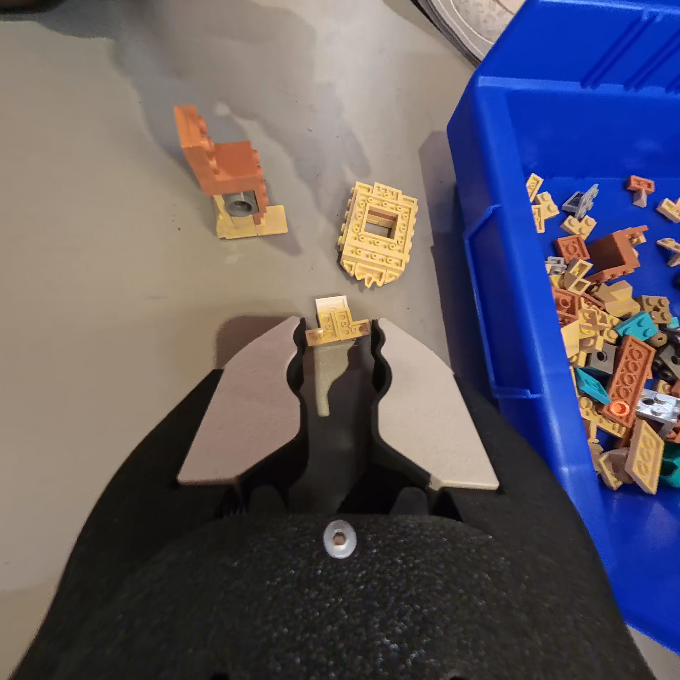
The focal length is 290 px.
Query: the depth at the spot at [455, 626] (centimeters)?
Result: Its depth is about 4.1 cm.
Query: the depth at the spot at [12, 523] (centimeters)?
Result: Its depth is about 11.6 cm.
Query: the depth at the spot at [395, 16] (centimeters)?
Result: Its depth is about 19.6 cm.
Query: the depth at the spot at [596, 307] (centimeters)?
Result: Its depth is about 16.0 cm.
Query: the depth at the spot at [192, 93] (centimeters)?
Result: Its depth is about 16.5 cm.
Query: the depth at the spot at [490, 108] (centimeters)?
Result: Its depth is about 12.4 cm.
